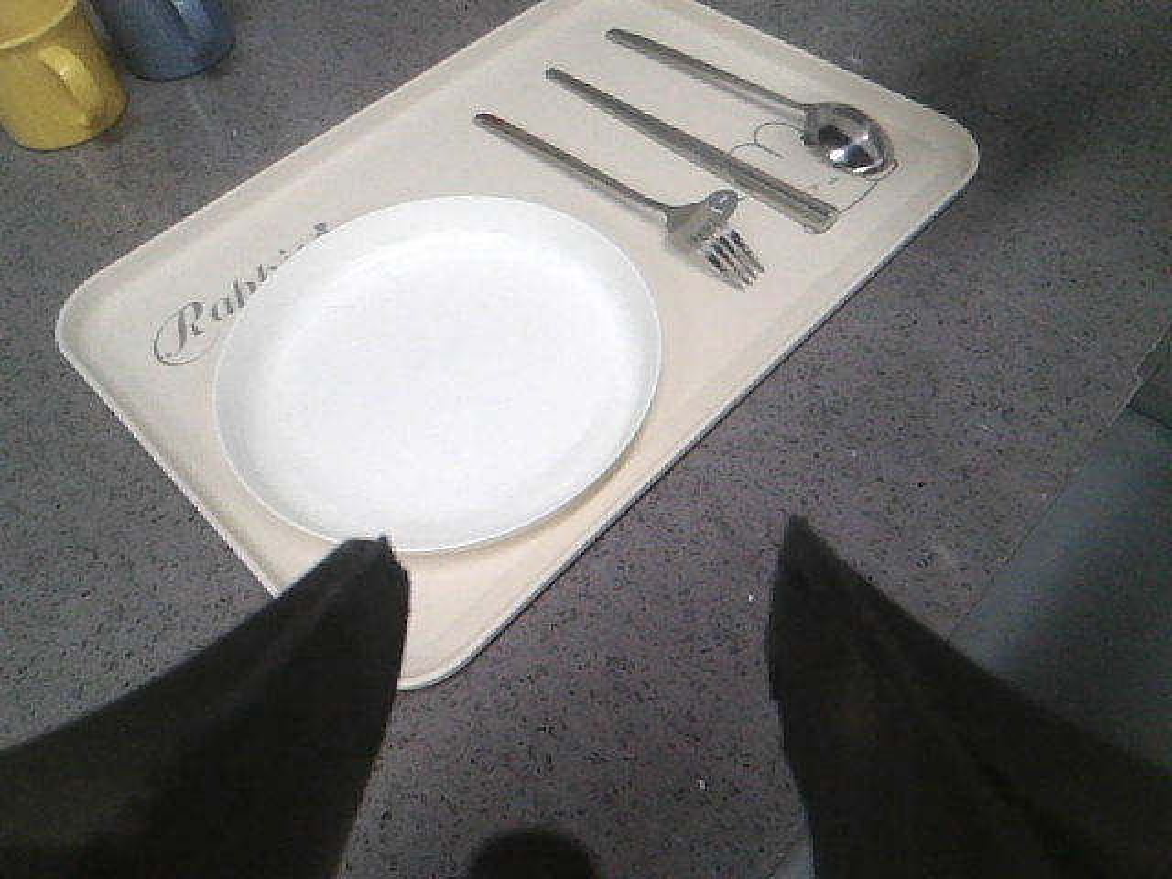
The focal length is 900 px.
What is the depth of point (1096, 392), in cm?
36.1
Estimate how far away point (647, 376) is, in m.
0.364
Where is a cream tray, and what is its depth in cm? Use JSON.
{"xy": [460, 625], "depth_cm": 32.0}
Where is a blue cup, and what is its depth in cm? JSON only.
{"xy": [171, 30], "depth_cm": 50.4}
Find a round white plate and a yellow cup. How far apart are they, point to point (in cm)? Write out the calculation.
Round white plate: pixel (436, 372), depth ≈ 38.4 cm
Yellow cup: pixel (54, 75), depth ≈ 46.2 cm
Gap in the image plane ≈ 25.8 cm
Depth gap = 46.2 − 38.4 = 7.8 cm
Total distance = √(gap in the image plane² + depth gap²) = √(25.8² + 7.8²) = 27.0 cm
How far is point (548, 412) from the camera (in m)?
0.368
